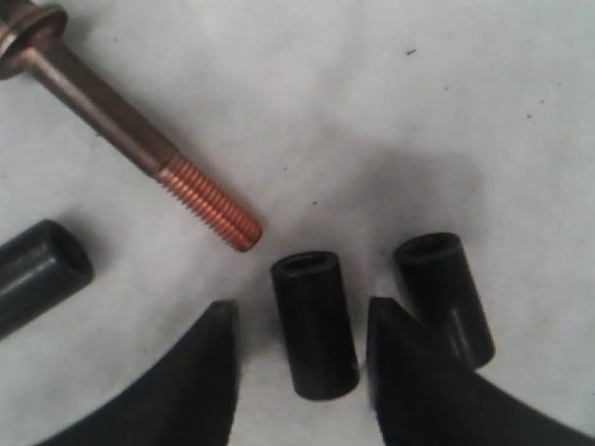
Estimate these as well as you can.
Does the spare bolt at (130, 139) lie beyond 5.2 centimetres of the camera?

Yes.

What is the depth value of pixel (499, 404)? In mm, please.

Estimated at 70 millimetres.

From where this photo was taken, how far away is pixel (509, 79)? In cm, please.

Looks like 12.9 centimetres.

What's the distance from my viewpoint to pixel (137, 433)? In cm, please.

Close to 6.4 centimetres.

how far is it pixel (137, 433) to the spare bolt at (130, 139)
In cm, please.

roughly 6.2 centimetres

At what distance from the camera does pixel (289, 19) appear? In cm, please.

I'd estimate 11.4 centimetres.

